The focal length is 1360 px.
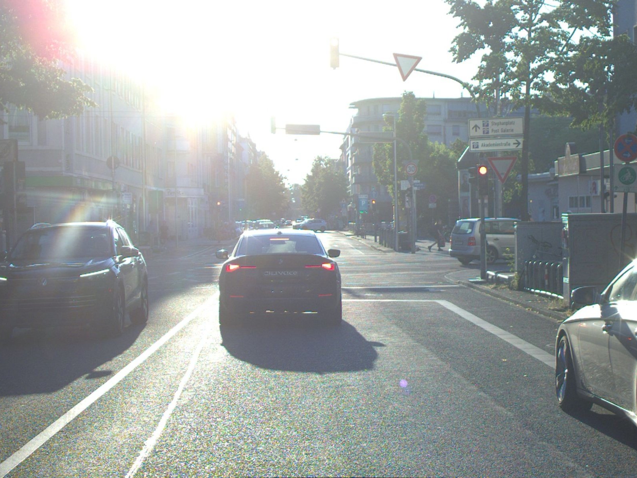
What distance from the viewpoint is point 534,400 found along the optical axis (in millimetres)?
12051

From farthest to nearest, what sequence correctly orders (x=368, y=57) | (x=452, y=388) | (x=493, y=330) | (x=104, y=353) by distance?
(x=368, y=57), (x=493, y=330), (x=104, y=353), (x=452, y=388)

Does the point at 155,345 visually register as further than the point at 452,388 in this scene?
Yes

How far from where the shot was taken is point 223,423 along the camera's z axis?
1036 centimetres

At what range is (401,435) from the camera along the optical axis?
10.0 meters

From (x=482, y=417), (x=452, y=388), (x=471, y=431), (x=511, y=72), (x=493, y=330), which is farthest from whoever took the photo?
(x=511, y=72)

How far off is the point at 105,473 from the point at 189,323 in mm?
13149

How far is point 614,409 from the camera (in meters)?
10.3

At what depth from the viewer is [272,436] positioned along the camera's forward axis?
968cm

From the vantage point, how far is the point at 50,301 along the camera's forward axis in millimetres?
18549

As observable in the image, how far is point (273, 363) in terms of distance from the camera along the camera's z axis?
14816mm

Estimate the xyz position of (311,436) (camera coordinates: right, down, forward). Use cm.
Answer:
(-5, 139, 971)

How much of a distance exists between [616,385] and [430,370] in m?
4.55

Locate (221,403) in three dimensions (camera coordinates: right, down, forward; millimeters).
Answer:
(-820, 1378, 11542)

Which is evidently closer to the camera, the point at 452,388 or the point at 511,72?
the point at 452,388

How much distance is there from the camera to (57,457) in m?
8.93

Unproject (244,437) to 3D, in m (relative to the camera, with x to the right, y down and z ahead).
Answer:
(-0.53, 1.39, 9.68)

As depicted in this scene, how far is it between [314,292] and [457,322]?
9.17 ft

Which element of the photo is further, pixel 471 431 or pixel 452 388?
pixel 452 388

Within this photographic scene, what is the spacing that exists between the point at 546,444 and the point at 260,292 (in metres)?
10.4

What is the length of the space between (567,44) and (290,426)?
22.0 metres

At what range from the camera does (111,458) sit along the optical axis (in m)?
8.83

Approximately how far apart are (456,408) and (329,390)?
5.57 ft
